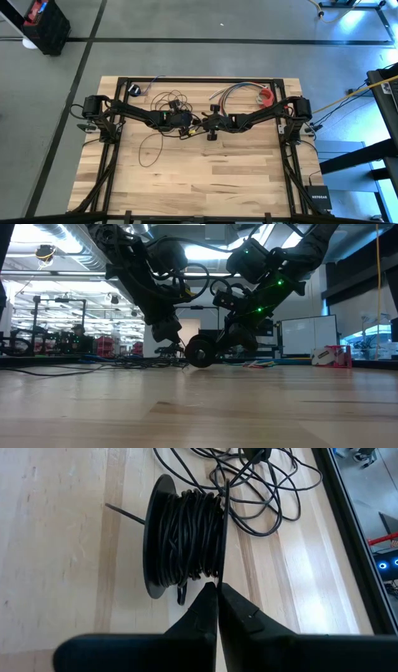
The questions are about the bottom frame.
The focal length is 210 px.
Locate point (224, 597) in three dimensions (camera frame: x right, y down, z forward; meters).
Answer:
(0.010, 0.016, 0.084)

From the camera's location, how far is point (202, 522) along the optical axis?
0.342ft

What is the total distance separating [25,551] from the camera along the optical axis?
111mm

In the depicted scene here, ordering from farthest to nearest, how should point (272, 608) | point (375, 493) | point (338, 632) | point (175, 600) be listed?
point (375, 493)
point (338, 632)
point (272, 608)
point (175, 600)

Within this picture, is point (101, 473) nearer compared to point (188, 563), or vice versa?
point (188, 563)

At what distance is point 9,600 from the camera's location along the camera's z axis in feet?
0.332

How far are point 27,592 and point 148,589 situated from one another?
0.065 m

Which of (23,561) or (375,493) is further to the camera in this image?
(375,493)

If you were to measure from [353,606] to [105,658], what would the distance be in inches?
12.03

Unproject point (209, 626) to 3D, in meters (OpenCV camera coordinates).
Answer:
(0.003, 0.020, 0.062)

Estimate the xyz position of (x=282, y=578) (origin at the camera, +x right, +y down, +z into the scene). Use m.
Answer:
(0.084, 0.019, 0.207)

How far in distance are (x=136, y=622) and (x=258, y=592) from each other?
11.0cm

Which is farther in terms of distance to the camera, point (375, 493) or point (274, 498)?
point (375, 493)

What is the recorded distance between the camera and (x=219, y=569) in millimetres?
98

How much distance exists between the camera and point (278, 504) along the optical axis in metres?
0.239

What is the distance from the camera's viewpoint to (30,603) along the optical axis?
0.105 m

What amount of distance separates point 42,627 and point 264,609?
0.525 feet

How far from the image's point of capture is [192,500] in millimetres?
109

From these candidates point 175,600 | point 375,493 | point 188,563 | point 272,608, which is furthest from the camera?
point 375,493

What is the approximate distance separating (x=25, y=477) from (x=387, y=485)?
14.992 feet

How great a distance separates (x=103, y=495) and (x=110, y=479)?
1.5cm

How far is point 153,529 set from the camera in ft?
0.333

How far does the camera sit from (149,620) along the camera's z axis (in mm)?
132
